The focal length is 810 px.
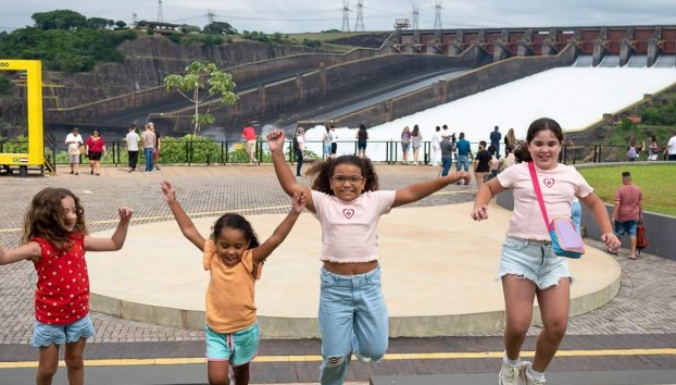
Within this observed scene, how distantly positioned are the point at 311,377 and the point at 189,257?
14.7 feet

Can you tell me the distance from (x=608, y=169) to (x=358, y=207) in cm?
2040

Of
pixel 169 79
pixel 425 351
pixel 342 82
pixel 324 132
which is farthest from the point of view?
pixel 342 82

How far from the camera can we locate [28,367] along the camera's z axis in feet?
18.9

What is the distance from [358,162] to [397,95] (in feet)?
185

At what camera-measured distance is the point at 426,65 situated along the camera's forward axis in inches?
2797

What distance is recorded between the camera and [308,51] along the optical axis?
73336mm

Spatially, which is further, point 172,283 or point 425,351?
point 172,283

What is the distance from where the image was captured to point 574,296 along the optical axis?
8509 millimetres

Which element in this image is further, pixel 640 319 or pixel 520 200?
pixel 640 319

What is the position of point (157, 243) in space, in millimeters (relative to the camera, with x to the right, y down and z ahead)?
(-2553, 713, 11458)

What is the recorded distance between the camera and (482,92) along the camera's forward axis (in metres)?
61.0

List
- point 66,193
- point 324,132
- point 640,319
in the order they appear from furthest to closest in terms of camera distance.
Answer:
point 324,132 → point 640,319 → point 66,193

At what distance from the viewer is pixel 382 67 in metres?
66.9

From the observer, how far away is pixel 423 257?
35.0ft

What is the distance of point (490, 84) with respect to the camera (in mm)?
62354

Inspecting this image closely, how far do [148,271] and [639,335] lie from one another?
5.41 meters

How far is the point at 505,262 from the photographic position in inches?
185

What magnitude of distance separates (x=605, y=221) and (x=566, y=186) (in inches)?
12.0

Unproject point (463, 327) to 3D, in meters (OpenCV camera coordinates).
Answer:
(1.18, 1.28, 7.65)

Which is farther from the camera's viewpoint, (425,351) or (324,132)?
(324,132)

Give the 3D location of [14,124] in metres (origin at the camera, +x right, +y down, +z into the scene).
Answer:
(-10.54, -2.21, 26.55)

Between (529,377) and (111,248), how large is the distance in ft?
7.98
